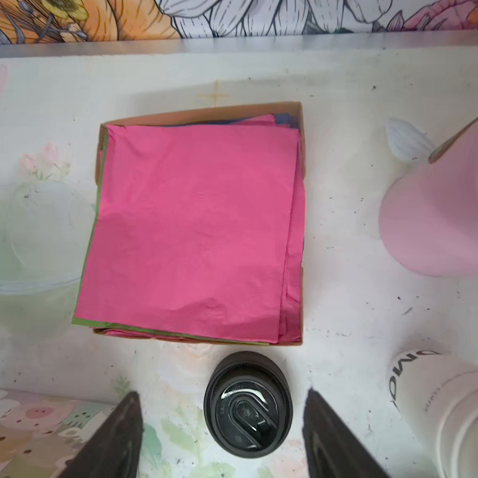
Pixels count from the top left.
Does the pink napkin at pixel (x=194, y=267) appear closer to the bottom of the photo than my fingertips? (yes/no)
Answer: no
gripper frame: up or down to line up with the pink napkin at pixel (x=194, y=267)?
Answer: down
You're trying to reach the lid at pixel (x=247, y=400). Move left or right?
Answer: right
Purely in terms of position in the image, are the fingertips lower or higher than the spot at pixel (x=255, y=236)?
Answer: lower
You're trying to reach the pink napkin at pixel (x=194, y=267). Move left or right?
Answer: left
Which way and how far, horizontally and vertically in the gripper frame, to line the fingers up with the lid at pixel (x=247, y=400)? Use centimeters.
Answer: right by 2.2, down by 15.1
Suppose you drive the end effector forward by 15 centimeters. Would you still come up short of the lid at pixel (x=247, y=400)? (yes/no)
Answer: no
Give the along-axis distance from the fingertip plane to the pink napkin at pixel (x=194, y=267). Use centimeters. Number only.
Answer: 17.5
